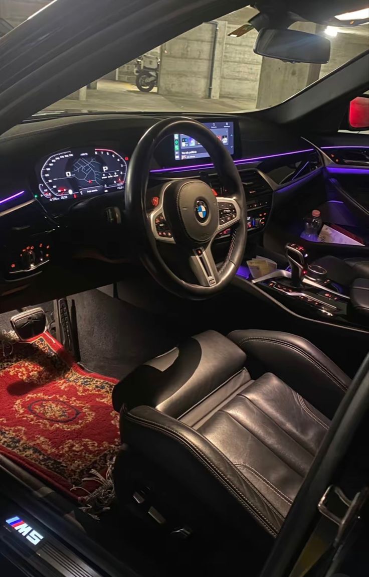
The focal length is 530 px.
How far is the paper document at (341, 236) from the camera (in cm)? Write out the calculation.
Opposite edges: (318, 235), (364, 244)
Real size ≈ 26.5 cm
Size in pixels = √((364 − 318)² + (244 − 235)²) = 47 px
Distance from the camera = focal length × real size ÷ size in pixels = 530 × 26.5 ÷ 47 = 298.8 cm
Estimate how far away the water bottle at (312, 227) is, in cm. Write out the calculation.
Opposite edges: (316, 209), (308, 240)
Real size ≈ 18.7 cm
Size in pixels = √((316 − 308)² + (240 − 209)²) = 32 px
Distance from the camera = focal length × real size ÷ size in pixels = 530 × 18.7 ÷ 32 = 309.7 cm
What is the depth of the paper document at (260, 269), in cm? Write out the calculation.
Opposite edges: (249, 273), (276, 262)
Real size ≈ 13.5 cm
Size in pixels = √((276 − 249)² + (273 − 262)²) = 29 px
Distance from the camera = focal length × real size ÷ size in pixels = 530 × 13.5 ÷ 29 = 246.7 cm
